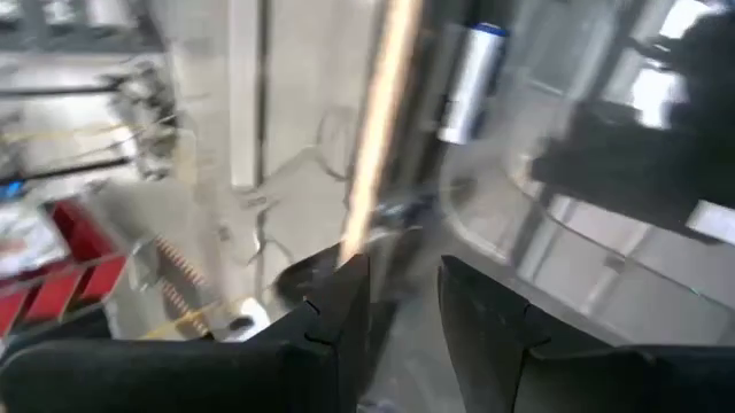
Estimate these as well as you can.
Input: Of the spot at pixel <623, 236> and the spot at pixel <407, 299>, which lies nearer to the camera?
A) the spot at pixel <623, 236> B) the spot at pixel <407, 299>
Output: A)
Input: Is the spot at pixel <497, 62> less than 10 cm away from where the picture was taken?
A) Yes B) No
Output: B)
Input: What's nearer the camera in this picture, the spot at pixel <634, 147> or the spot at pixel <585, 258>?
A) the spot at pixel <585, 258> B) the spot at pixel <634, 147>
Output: B)
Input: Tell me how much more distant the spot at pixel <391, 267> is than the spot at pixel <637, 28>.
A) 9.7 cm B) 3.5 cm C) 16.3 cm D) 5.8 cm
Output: A)
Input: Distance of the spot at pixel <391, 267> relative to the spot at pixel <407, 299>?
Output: 2.0 cm
